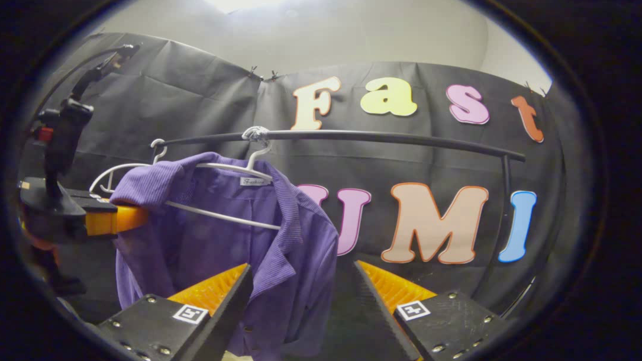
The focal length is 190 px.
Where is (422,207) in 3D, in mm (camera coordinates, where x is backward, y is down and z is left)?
(-525, 91, -318)

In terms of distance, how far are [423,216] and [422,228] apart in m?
0.040

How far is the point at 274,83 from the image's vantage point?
3.327ft

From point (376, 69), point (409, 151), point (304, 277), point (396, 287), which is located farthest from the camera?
point (376, 69)

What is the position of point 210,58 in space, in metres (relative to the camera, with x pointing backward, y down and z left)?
(-0.703, -0.782, 0.578)

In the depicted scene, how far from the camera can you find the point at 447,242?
1.594 ft

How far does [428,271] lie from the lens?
1.607 ft

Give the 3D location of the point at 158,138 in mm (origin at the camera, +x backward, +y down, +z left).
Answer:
(-490, -189, 590)

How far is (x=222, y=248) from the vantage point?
9.68 inches

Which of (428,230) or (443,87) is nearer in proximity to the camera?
(428,230)

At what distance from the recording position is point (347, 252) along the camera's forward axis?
59.3 cm

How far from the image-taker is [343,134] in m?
0.288

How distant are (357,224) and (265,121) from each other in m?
0.715

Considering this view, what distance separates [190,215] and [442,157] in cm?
71.4

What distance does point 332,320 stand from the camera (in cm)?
50.9

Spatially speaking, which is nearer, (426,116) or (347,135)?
(347,135)

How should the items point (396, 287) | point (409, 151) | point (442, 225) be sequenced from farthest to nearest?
point (409, 151), point (442, 225), point (396, 287)

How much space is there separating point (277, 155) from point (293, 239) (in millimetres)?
593

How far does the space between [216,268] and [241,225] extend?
0.092 metres

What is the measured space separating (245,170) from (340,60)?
103.5cm

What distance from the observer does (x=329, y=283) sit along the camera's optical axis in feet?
1.159

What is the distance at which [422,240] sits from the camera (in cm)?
51.4

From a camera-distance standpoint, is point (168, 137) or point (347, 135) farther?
point (168, 137)
